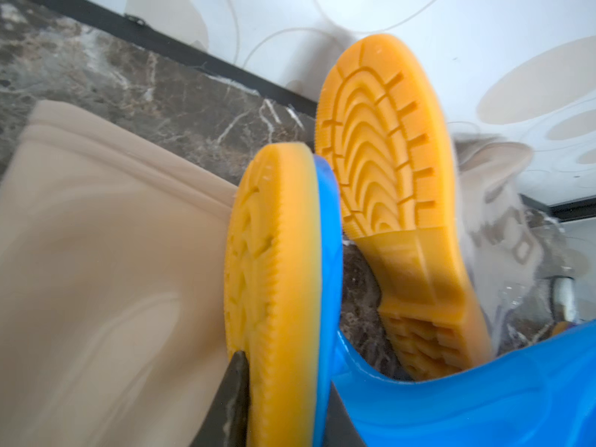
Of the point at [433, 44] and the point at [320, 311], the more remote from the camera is the point at [433, 44].
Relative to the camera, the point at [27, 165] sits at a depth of 10.3 centimetres.
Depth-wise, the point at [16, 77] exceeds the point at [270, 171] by 3.4 centimetres.
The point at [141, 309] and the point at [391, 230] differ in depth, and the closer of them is the point at [141, 309].
